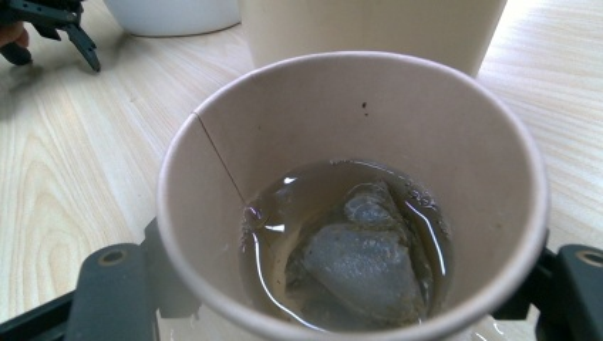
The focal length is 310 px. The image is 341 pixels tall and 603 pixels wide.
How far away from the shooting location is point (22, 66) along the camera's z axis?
0.352 metres

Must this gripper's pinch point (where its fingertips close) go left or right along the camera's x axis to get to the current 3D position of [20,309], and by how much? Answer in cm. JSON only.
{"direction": "left", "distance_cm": 13.7}

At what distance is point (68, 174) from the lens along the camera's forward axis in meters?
0.203

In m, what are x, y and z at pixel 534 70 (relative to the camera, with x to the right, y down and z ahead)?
(0.151, -0.065, 0.198)

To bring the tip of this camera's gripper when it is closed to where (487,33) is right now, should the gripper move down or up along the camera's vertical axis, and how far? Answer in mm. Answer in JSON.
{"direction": "up", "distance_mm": 70}

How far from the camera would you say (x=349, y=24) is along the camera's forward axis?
12.0cm

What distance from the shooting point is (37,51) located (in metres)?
0.380

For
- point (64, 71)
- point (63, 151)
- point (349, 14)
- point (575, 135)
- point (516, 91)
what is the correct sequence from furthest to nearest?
1. point (64, 71)
2. point (63, 151)
3. point (516, 91)
4. point (575, 135)
5. point (349, 14)

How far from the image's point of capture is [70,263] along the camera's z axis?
153 millimetres

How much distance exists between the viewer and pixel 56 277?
0.488 feet

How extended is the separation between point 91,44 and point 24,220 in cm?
19.4

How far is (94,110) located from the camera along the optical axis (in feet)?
0.838

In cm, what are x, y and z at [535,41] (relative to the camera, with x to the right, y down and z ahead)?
(16.9, -9.2, 22.0)

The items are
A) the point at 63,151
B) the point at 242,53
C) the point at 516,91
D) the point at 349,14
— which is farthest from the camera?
the point at 242,53

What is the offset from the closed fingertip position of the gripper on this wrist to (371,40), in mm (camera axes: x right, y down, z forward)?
(20, -59, 12)

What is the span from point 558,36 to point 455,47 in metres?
0.151

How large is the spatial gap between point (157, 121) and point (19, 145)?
0.371 ft

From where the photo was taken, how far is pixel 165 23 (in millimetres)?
321

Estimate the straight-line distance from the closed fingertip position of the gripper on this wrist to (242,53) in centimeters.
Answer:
21.3

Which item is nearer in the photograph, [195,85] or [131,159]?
[131,159]

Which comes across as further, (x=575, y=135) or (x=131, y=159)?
(x=131, y=159)

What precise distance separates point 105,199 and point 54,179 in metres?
0.052

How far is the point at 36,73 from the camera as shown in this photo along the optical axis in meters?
0.333

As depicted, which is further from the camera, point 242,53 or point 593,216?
point 242,53

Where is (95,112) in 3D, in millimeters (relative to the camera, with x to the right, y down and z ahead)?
(-169, -47, 252)

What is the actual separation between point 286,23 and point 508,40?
0.624 feet

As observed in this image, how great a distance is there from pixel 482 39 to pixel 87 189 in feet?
0.761
